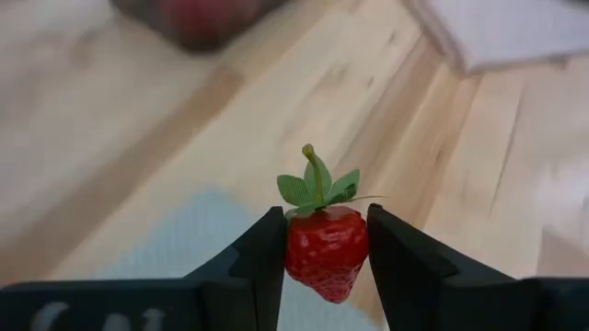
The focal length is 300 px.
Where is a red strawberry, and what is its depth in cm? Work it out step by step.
Position in the image: (328, 233)
Opposite edges: (289, 227), (364, 220)
Apparent span = √((364 - 289)² + (227 - 220)²) = 75 px
Real span ≈ 2.5 cm
Depth = focal length · real span / apparent span = 300 · 2.5 / 75 = 10.0 cm
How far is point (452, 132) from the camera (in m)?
0.27
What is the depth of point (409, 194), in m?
0.23
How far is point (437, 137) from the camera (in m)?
0.26
